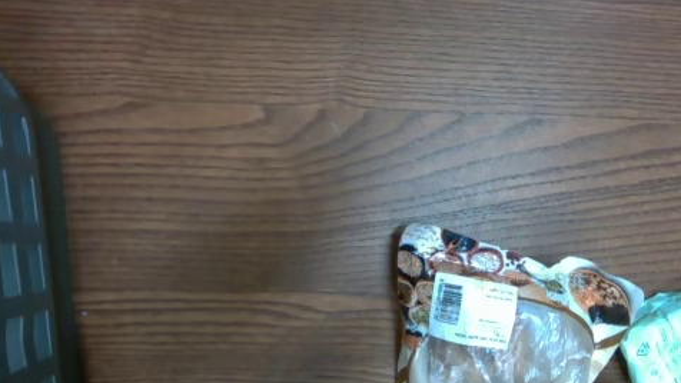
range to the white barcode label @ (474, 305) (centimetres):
27
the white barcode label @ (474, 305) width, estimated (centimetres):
5
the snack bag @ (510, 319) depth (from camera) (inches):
11
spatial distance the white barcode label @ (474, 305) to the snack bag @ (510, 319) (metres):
0.02
